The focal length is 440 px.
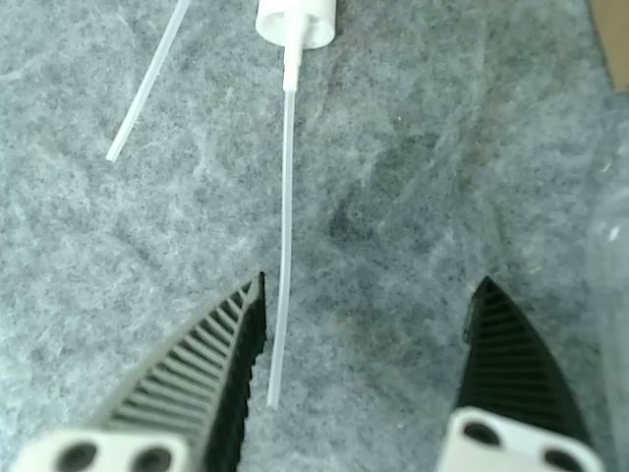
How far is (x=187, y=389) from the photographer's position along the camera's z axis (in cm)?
8.6

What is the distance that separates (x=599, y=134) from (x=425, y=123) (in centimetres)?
4.6

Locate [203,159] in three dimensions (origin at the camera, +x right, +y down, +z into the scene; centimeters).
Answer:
(-3.4, -2.5, 13.7)

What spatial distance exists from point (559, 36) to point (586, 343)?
0.084 meters

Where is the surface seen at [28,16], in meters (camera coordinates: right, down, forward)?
(-0.096, -0.075, 0.148)

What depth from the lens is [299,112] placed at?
132mm

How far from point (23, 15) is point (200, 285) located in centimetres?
11.0

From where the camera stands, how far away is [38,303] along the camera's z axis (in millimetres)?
145

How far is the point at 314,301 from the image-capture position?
0.131 metres

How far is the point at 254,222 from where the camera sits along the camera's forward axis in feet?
0.439

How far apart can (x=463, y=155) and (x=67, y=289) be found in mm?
129

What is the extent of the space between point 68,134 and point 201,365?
3.82 inches

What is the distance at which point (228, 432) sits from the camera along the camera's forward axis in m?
0.086

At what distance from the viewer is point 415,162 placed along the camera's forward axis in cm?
12.7

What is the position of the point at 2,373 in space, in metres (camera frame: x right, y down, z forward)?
(-0.104, 0.044, 0.147)

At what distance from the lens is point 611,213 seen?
119mm

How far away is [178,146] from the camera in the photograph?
138mm

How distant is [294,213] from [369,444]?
0.232 ft
